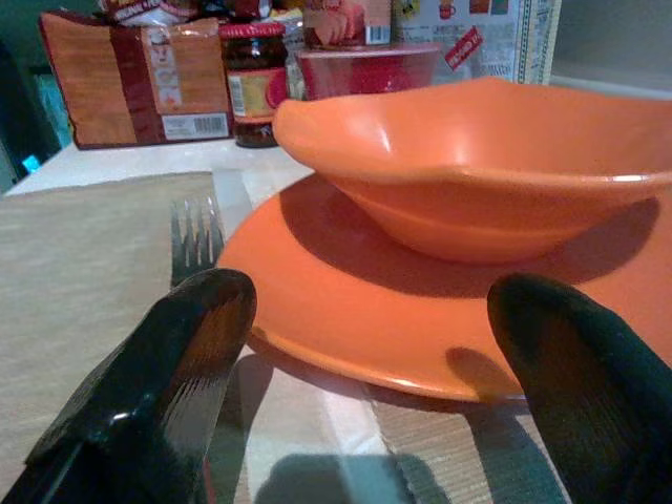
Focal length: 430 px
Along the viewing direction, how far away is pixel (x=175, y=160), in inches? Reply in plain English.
The range from the camera to pixel (x=175, y=160) is 15.2 in.

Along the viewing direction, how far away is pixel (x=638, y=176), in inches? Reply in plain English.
The range from the camera to pixel (x=638, y=176) is 4.3 in.

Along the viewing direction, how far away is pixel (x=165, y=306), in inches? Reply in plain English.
The range from the camera to pixel (x=165, y=306) is 3.0 in.

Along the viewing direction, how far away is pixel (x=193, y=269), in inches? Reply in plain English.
The range from the camera to pixel (x=193, y=269) is 7.7 in.

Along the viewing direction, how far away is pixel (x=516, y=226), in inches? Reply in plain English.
The range from the camera to pixel (x=516, y=226) is 5.4 in.

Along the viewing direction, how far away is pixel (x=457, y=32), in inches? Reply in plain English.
The range from the camera to pixel (x=457, y=32) is 15.6 in.

